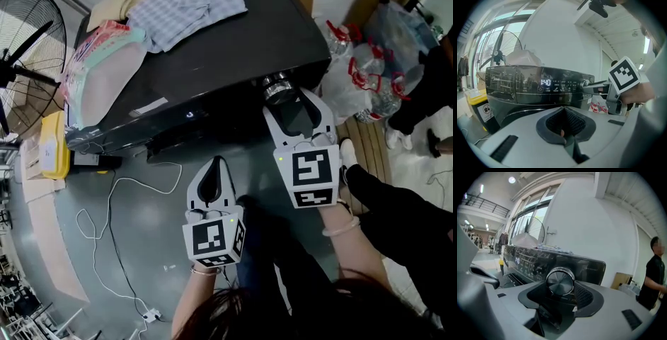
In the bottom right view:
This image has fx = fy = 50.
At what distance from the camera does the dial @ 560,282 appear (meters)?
0.091
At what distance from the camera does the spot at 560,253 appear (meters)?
0.119
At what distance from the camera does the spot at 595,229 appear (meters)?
0.715
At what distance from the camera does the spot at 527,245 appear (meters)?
0.257
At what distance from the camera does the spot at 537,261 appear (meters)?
0.127
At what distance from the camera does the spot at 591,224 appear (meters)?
0.725
